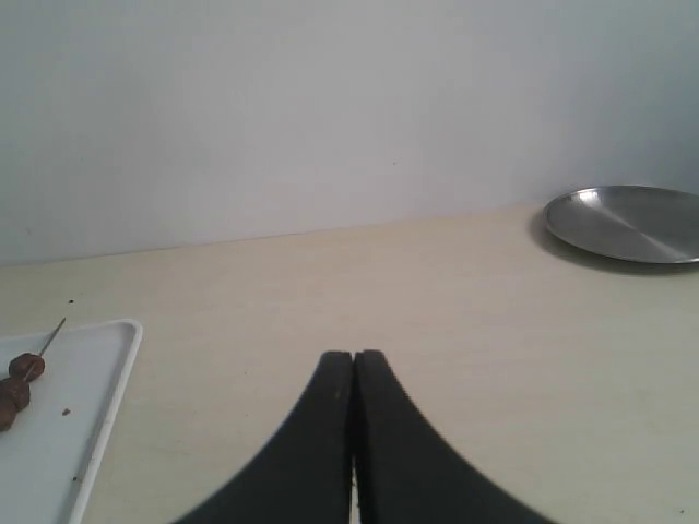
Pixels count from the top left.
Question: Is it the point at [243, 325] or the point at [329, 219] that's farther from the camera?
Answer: The point at [329, 219] is further away.

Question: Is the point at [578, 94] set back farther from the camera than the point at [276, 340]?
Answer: yep

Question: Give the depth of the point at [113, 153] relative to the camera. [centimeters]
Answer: Roughly 59.5 cm from the viewpoint.

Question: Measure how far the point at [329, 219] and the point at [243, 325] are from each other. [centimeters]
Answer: Roughly 20.7 cm in a straight line.

